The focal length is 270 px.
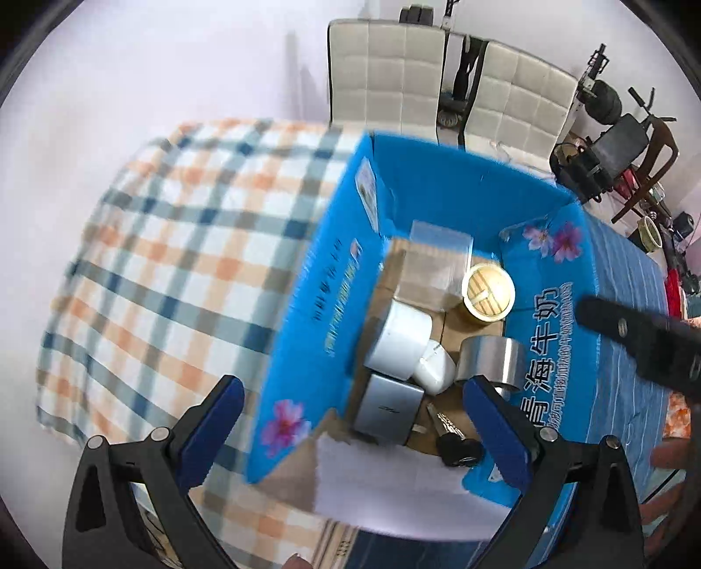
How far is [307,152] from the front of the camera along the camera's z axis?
15.37 inches

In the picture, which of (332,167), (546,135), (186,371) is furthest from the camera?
(546,135)

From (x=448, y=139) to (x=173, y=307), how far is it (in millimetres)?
1713

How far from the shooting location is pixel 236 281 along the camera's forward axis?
1.052 ft

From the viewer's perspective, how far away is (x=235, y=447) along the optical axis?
251 mm

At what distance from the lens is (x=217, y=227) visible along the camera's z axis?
348mm

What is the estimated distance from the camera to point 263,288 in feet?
1.04

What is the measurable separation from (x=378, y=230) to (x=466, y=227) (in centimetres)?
10.9

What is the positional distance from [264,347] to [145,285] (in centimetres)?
23.1

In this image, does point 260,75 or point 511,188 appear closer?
point 511,188

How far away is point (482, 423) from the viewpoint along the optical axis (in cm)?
9.0

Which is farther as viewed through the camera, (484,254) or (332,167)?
(332,167)

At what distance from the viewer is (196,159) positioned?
0.38 meters

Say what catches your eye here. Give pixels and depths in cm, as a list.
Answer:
- white cylinder (398, 339): 22.4 cm
- small white case (434, 372): 25.2 cm
- steel strainer cup (492, 363): 21.9 cm
- gold lid (488, 294): 26.5 cm
- black key (455, 446): 22.9 cm
- open blue carton (316, 285): 20.4 cm

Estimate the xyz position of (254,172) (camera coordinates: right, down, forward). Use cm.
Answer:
(-15.5, -20.0, 37.9)

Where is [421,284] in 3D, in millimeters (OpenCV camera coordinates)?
(64, -12, 244)

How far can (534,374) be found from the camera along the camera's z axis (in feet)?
0.71

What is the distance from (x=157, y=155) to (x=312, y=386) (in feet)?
1.65
